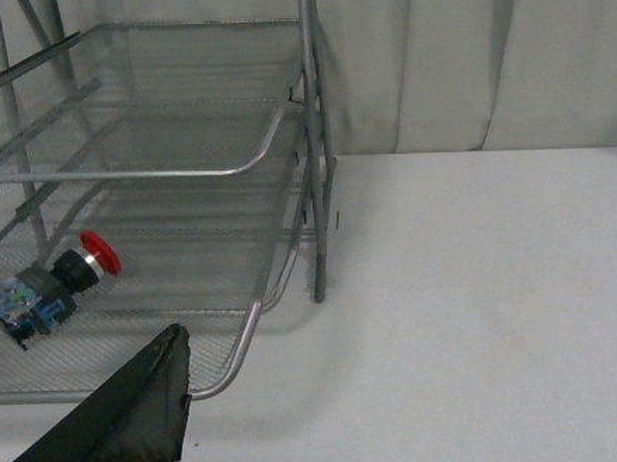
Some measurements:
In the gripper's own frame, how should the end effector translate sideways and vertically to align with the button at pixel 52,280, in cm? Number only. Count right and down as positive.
[-19.3, 14.5]
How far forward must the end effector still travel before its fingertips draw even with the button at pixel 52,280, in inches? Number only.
7.8
